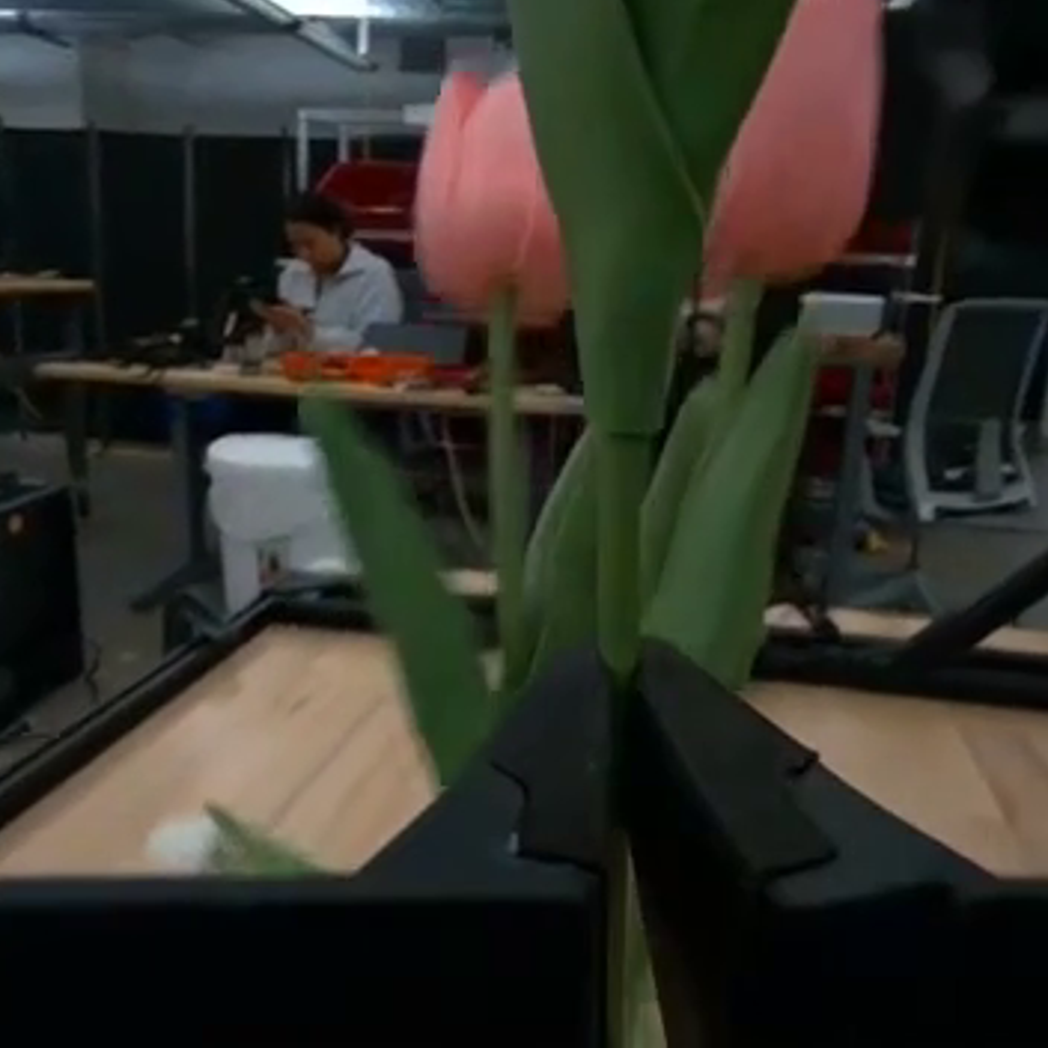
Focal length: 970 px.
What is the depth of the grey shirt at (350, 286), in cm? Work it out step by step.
Actual size ≈ 33.6 cm
Opposite edges: (309, 314), (386, 263)
Apparent size = √((386 − 309)² + (314 − 263)²) = 92 px
Depth = focal length × actual size / apparent size = 970 × 33.6 / 92 = 354.3 cm
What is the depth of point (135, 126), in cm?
479.1
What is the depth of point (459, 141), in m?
0.166
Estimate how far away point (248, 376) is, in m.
2.986
